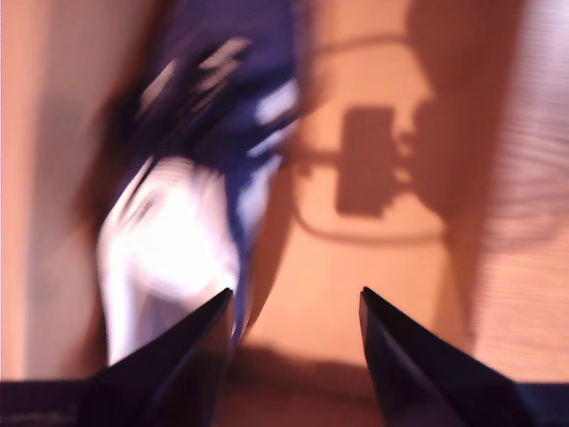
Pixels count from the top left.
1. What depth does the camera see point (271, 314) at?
About 29.1 centimetres from the camera.
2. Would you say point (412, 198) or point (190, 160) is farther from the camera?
Point (412, 198).
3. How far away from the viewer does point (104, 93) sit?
The camera is 22.4 centimetres from point (104, 93).
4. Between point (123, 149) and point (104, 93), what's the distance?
3.5 centimetres or so.
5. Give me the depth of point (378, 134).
Looks like 26.6 centimetres.
